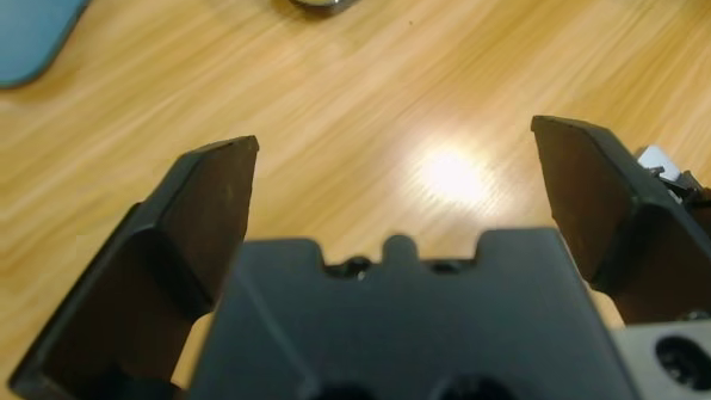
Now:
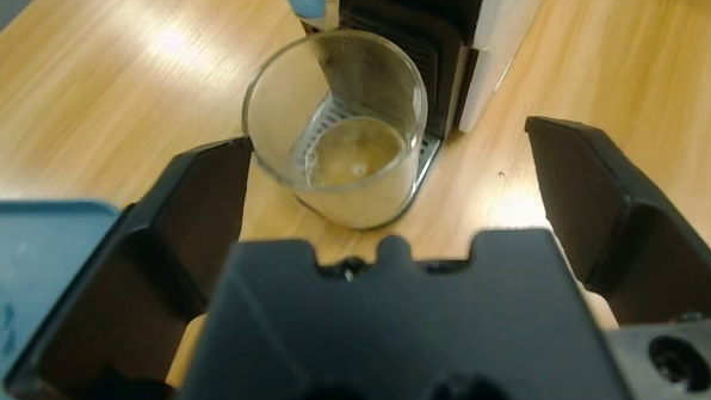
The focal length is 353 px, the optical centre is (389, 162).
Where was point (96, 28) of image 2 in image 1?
out of view
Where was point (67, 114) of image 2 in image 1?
out of view
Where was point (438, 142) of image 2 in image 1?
out of view
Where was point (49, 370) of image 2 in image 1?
on the gripper
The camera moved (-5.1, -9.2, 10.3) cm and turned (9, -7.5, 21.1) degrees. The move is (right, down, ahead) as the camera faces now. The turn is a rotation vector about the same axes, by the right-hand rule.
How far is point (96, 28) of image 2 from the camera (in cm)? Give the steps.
In image 1: out of view, so can't triangulate
Estimated depth ≈ 30.5 cm
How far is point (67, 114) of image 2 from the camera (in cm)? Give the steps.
In image 1: out of view, so can't triangulate
Estimated depth ≈ 27.3 cm
